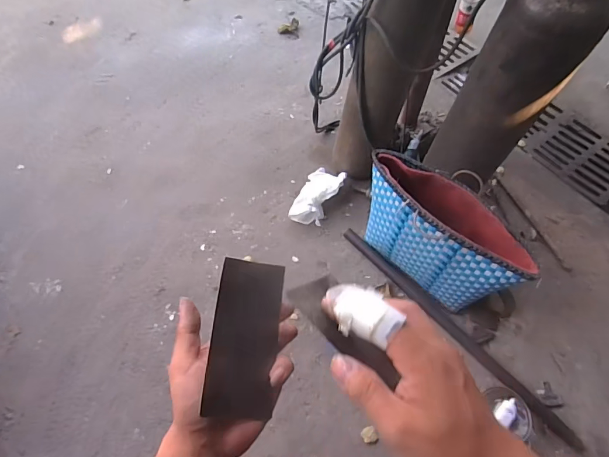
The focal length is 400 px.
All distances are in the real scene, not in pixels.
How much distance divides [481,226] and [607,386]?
2.434ft

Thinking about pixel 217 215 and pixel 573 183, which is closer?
pixel 217 215

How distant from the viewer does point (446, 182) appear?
131.7cm

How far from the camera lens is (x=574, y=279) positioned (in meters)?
1.559

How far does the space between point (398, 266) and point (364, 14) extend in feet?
2.781

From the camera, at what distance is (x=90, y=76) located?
2.131 meters

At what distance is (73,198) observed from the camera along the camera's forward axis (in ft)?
5.644

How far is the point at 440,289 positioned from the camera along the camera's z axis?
137.6 cm

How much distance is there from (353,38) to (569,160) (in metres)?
1.298

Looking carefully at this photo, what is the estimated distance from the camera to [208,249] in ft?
5.242

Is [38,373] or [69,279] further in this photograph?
[69,279]

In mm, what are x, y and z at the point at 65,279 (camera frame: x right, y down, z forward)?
(-918, 194, 1521)

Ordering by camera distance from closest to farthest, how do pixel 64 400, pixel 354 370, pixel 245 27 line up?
pixel 354 370 → pixel 64 400 → pixel 245 27

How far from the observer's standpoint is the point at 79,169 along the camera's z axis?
182.2cm

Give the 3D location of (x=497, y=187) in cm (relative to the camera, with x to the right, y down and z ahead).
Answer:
(87.4, -18.6, 179.1)

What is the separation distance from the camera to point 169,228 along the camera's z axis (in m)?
1.646

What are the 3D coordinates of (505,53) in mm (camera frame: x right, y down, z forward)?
(550, -478, 1081)

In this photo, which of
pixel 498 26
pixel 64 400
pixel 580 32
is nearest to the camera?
pixel 580 32

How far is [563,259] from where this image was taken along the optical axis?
161.2 centimetres

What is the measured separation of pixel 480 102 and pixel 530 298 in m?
0.764

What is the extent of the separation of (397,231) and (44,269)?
4.447 feet

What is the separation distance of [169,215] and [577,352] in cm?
165.7

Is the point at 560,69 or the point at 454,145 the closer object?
the point at 560,69
